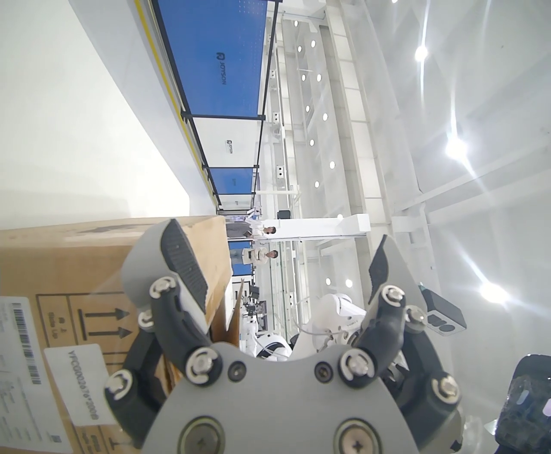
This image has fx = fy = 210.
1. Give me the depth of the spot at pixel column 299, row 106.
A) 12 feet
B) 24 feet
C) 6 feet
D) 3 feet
B) 24 feet
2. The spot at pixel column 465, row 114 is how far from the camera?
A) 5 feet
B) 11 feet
B) 11 feet
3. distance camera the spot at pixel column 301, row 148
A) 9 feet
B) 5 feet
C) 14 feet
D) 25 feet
D) 25 feet
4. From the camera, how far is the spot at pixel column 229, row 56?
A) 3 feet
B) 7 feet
B) 7 feet
